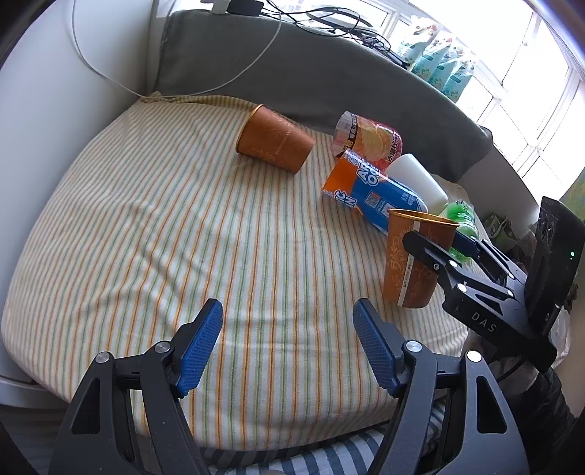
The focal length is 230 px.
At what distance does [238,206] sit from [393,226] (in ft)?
0.504

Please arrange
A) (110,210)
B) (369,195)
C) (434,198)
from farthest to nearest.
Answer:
(434,198)
(369,195)
(110,210)

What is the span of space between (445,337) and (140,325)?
30.7cm

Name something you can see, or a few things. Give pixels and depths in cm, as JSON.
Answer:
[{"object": "striped cushion", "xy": [154, 234], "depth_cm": 17.9}, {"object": "upright cup", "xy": [415, 263], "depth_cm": 16.6}]

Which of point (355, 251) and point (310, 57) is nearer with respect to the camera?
point (355, 251)

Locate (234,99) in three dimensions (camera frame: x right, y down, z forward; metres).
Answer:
(-0.103, -0.276, 0.361)

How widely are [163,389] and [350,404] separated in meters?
0.153

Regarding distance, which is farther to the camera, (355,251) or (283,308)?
(355,251)

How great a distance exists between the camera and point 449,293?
0.367 ft

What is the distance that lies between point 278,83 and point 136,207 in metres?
0.342

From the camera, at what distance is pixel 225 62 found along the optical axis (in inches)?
12.33

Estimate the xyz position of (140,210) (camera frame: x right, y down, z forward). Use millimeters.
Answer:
(-146, -32, 188)

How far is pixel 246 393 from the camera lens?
0.131m

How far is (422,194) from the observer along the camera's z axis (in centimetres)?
26.5

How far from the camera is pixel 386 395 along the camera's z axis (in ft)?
0.494

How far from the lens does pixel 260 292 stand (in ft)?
0.594

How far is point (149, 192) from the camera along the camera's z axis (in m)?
0.203

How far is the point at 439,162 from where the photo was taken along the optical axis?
0.471m
